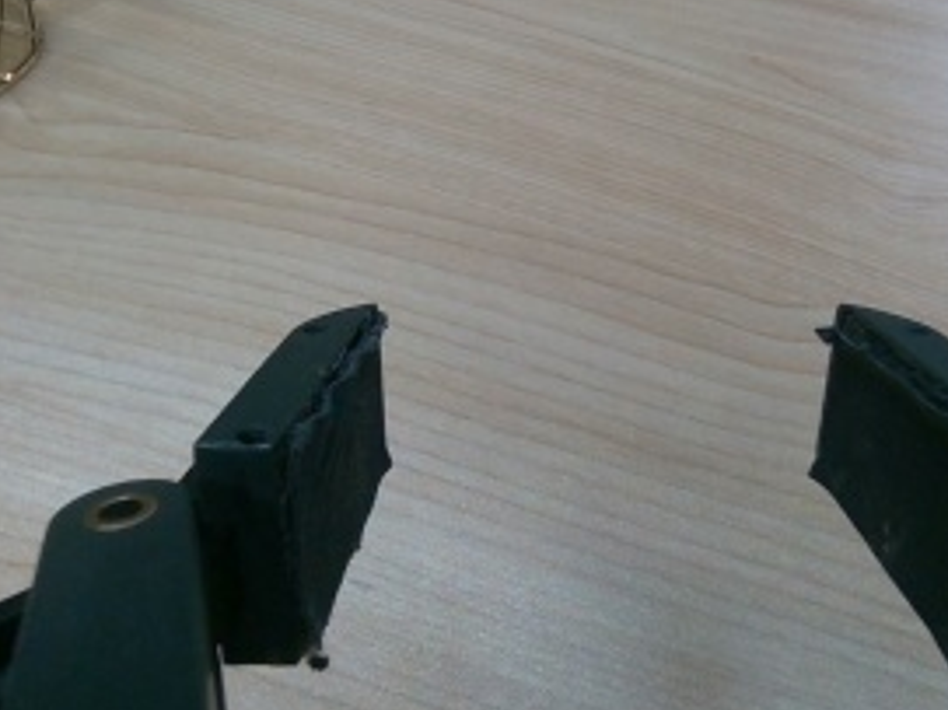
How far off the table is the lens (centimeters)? 14.2
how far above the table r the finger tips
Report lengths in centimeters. 5.0
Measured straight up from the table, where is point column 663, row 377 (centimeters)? 0.0
